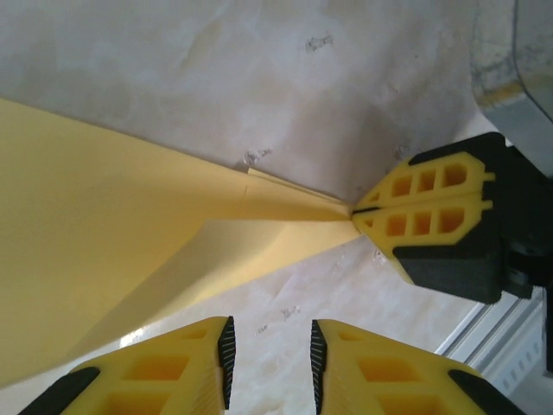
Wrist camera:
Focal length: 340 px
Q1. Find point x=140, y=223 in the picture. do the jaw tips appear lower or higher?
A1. Lower

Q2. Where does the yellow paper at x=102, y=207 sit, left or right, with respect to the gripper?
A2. Left

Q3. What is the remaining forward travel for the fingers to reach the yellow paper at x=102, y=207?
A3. 4.1 centimetres

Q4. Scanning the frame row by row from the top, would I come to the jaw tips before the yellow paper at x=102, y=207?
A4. No

